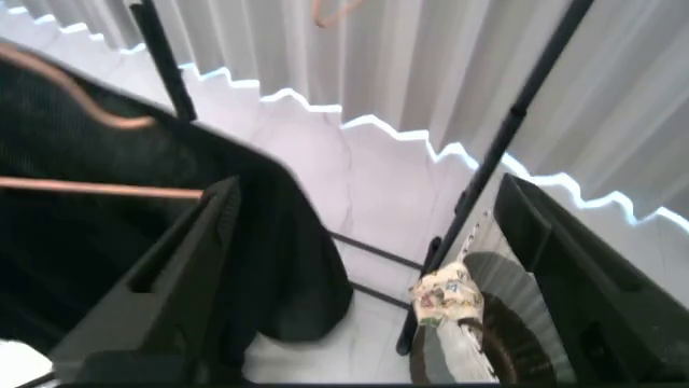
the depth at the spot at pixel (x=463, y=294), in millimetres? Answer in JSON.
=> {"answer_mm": 592}
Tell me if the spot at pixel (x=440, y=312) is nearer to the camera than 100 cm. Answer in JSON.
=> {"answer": true}
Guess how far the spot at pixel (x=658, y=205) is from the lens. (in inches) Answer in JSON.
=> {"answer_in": 45.7}
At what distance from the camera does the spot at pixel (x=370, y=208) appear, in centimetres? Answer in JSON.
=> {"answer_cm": 125.6}
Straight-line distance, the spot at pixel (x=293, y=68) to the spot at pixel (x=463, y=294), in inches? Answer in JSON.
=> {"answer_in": 44.5}
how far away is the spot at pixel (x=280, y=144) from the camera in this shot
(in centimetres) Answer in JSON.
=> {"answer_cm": 140.8}
